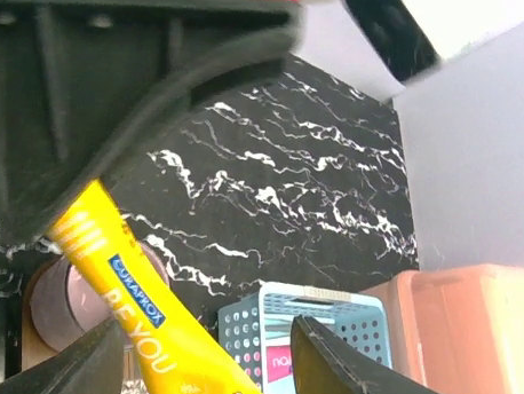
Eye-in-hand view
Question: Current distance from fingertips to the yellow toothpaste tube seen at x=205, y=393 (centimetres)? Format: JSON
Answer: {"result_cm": 6.5}

